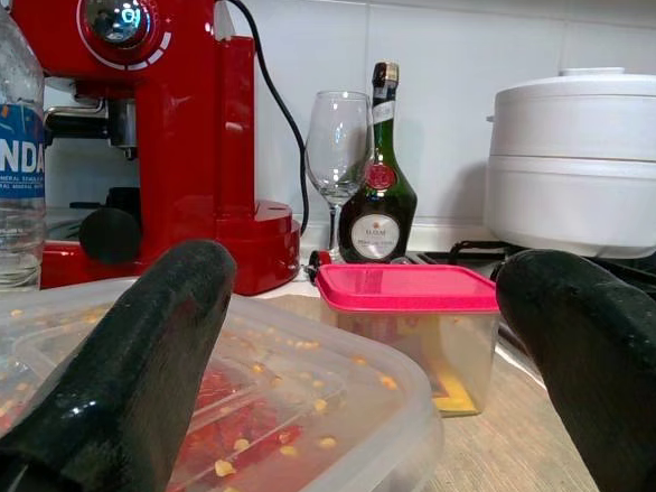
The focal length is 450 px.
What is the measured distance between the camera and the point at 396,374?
0.15 meters

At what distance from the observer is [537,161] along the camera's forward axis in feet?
1.46

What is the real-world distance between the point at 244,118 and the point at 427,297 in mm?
285

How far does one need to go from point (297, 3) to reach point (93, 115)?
0.28 meters

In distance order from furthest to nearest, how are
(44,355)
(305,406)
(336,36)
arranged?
1. (336,36)
2. (44,355)
3. (305,406)

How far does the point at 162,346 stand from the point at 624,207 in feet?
1.53

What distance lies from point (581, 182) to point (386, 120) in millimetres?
218

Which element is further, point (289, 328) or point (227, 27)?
point (227, 27)

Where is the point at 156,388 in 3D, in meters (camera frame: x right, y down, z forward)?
(-0.024, 0.020, 0.064)

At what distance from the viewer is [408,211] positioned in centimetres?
53.4

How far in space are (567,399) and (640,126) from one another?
1.392 ft

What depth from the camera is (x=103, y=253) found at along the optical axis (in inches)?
14.91

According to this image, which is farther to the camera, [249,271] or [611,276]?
[249,271]

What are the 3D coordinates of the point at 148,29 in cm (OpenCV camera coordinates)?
(-14.7, -17.7, 36.5)

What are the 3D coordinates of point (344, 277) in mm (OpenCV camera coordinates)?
(9, 17, 240)

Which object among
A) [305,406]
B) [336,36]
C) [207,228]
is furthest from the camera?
[336,36]

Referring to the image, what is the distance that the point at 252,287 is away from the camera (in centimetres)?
41.7

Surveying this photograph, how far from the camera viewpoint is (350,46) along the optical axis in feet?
1.90

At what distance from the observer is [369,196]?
0.52 m

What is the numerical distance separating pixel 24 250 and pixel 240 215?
208 millimetres

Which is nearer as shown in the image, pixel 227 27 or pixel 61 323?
pixel 61 323

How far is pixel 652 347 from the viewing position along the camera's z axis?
6.2 cm

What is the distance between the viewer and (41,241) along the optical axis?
0.830ft
